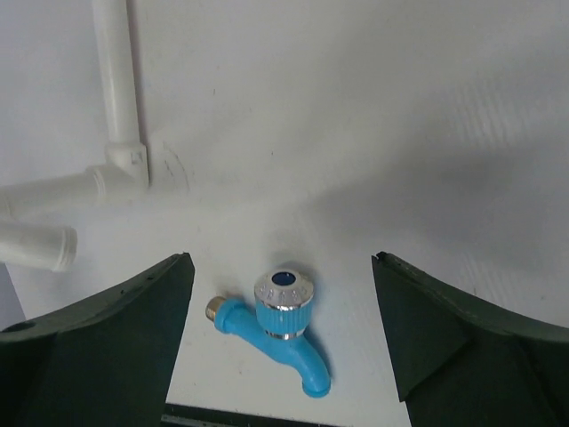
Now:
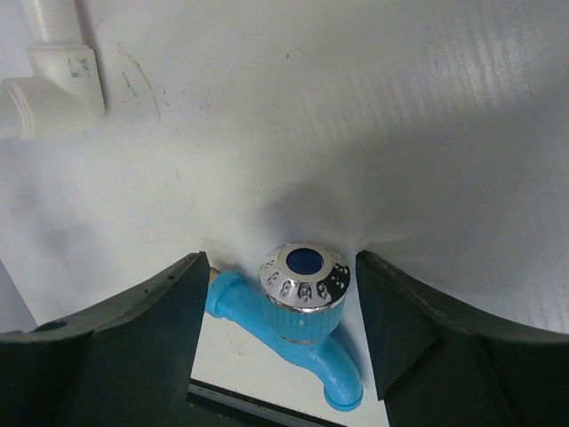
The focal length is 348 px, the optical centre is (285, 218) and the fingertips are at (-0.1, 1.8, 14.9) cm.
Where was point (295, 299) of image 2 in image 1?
[277, 300]
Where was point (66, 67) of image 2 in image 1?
[128, 157]
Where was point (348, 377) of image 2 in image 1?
[319, 369]
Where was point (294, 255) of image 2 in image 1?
[277, 276]
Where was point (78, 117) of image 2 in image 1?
[132, 190]
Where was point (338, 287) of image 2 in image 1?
[305, 293]
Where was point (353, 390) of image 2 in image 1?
[322, 380]
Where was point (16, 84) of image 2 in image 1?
[97, 169]
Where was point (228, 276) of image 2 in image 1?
[233, 301]
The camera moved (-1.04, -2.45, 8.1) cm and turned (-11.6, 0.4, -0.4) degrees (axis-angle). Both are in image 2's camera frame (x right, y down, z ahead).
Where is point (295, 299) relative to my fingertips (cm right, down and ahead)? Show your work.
Match in image 1: (277, 300)
Lens distortion: small
Corrected for the turn = (277, 300) rotated by (11.6, -0.4, 0.4) degrees = (274, 228)
Disparity in y = 228 - 299 = -71 px
Pixels from centre = 228 - 218 = 10 px
Depth = (focal length · move down - pixels from centre · move ahead) / disparity = (348 · (-2.45) - 10 · 8.1) / (-71) = (-852.6 - 81) / (-71) = -933.6 / (-71) = 13.1 cm
Right of the camera = (x - centre x) · depth / focal length = (295 - 285) · 13.1 / 348 = 0.4 cm
Down from the camera = (y - centre y) · depth / focal length = (299 - 218) · 13.1 / 348 = 3.0 cm
From the fingertips = (right, down, depth) - fingertips = (0.4, 3.0, 13.1) - (-0.1, 1.8, 14.9) = (0.5, 1.2, -1.8) cm
Would the fingertips close on that exact spot? yes
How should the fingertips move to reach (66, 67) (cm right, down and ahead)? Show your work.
Match in image 1: (128, 157)
Lens distortion: small
Corrected for the turn = (128, 157) rotated by (11.6, -0.4, 0.4) degrees = (116, 79)
Disparity in x = 116 - 66 = 50 px
Pixels from centre = 116 - 285 = -169 px
Depth = (focal length · move right - pixels from centre · move ahead) / disparity = (348 · (-1.04) - (-169) · 8.1) / 50 = (-361.92 - (-1368.9)) / 50 = 1006.98 / 50 = 20.1 cm
Right of the camera ≈ -12.8 cm
Down from the camera ≈ -8.9 cm
From the fingertips = (right, down, depth) - fingertips = (-12.8, -8.9, 20.1) - (-0.1, 1.8, 14.9) = (-12.7, -10.7, 5.2) cm
Would the fingertips close on that exact spot? no
